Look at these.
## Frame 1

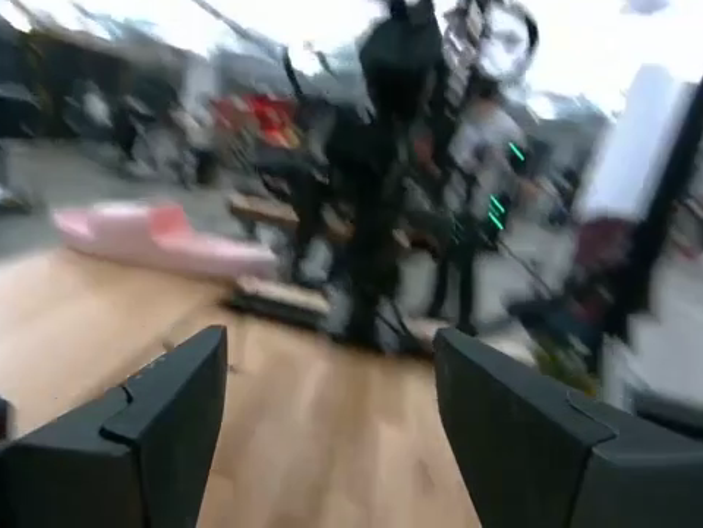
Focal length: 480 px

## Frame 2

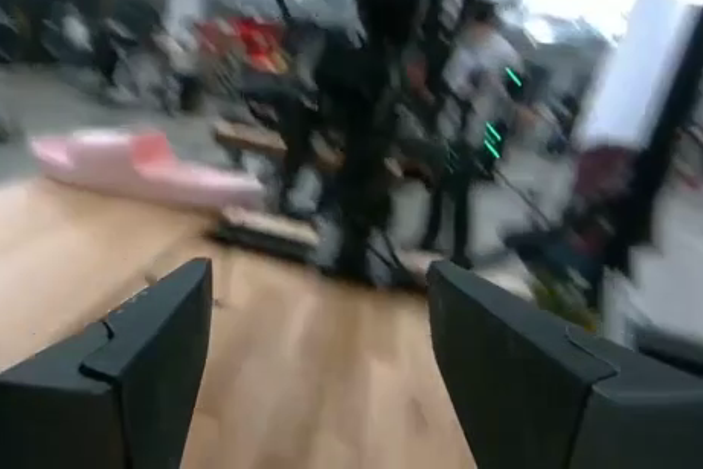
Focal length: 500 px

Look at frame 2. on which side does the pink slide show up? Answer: left
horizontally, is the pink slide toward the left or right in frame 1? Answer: left
